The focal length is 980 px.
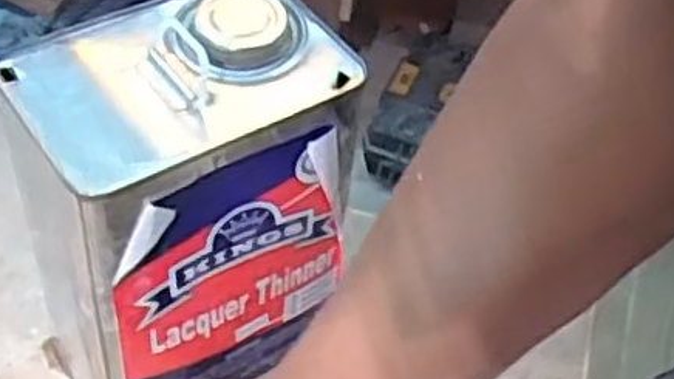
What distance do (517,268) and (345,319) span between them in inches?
2.05

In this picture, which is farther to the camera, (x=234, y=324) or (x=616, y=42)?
(x=234, y=324)

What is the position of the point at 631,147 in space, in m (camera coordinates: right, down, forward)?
(0.089, -0.013, 0.294)

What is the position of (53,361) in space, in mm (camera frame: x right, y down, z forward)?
(-182, 110, 624)

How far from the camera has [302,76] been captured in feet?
1.573

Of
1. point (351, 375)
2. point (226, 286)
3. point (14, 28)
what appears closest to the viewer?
point (351, 375)

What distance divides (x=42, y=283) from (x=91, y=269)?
0.204m

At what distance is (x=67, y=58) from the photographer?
18.44 inches

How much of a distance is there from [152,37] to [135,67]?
0.017 meters

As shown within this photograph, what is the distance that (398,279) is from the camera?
10.64 inches

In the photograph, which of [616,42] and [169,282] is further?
[169,282]

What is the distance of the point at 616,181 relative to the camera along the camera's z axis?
29.1 centimetres

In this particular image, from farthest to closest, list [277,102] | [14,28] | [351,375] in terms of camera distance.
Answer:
[14,28] → [277,102] → [351,375]

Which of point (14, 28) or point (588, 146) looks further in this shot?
point (14, 28)

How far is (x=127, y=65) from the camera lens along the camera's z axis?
47.2cm

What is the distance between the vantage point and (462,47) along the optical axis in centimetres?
180.9

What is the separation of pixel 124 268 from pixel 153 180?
2.11 inches

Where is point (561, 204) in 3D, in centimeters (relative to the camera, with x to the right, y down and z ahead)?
(6.6, 0.5, 28.7)

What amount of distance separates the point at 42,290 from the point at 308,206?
0.772ft

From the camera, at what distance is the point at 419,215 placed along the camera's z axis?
0.288 meters

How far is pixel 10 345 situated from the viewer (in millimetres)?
628

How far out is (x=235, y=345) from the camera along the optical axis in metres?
0.558
